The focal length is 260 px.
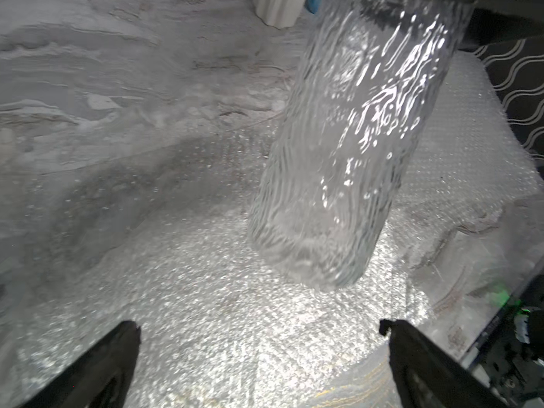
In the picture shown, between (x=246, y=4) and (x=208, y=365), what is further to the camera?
(x=246, y=4)

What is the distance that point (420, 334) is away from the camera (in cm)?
8.8

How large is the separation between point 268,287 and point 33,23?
425 mm

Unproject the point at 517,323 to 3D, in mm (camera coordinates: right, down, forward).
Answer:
(344, 156, 378)

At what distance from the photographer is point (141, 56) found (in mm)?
340

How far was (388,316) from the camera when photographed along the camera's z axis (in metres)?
0.338

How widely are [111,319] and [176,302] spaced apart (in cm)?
6.1

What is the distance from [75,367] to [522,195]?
0.648m

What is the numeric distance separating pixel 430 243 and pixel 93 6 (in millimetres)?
570

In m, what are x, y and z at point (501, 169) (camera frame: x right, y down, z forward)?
(0.414, -0.060, 0.474)

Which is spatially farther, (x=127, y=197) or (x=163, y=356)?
(x=127, y=197)

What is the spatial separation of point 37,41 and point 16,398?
36.2 cm

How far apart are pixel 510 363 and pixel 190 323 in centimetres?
41.9

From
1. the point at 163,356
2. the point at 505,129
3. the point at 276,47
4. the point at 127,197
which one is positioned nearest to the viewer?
the point at 163,356

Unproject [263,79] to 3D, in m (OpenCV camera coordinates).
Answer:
(-0.013, -0.177, 0.384)

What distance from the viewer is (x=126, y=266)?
272 mm

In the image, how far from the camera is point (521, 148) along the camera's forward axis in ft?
1.669

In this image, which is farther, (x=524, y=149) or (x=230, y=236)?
(x=524, y=149)

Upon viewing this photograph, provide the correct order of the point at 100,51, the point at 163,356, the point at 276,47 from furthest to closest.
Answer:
the point at 276,47, the point at 100,51, the point at 163,356

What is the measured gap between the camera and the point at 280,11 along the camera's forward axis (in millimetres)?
408

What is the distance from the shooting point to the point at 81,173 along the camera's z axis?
283mm

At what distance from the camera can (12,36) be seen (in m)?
0.300

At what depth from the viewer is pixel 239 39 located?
39.2 cm
